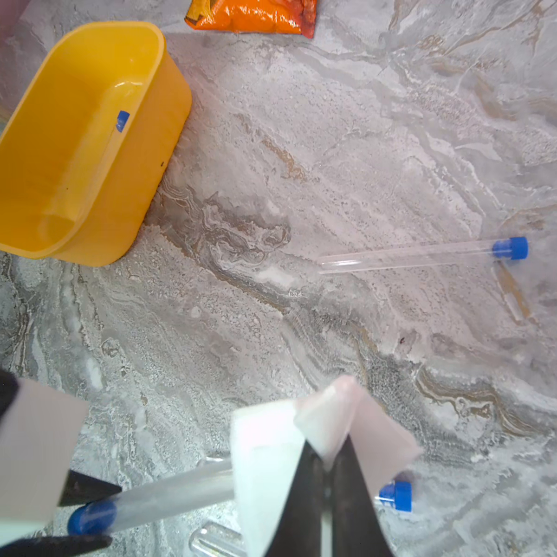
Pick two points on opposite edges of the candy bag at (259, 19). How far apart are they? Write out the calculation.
Physical size ≈ 15.0 cm
Edge pixels: (184, 19), (315, 19)
Size in the image = 315 - 184 = 131 px
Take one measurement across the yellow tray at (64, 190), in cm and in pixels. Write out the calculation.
Physical size ≈ 16.6 cm
Edge pixels: (15, 110), (161, 175)
Size in the image = √((161 - 15)² + (175 - 110)²) = 160 px
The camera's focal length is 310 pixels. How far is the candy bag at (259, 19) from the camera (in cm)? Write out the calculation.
Distance from the camera = focal length · physical size / size in the image = 310 · 15.0 / 131 = 35.5 cm
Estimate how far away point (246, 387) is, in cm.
25.9
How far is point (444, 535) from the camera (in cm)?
20.1
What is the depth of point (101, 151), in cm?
37.7
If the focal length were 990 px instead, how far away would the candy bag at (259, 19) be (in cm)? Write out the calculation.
Distance from the camera = focal length · physical size / size in the image = 990 · 15.0 / 131 = 113.4 cm
